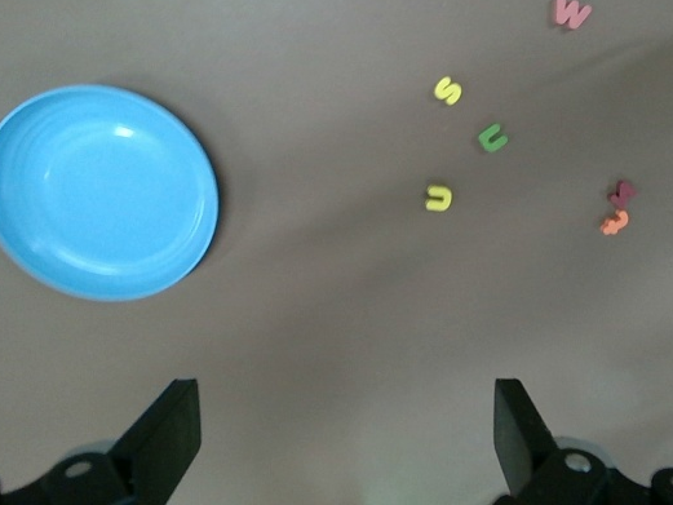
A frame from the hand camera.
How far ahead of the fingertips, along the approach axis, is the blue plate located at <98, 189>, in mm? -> ~299 mm
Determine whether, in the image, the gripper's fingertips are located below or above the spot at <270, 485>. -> above
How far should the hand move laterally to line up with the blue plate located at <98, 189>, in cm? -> left: 24.9 cm
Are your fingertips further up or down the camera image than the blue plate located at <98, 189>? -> down
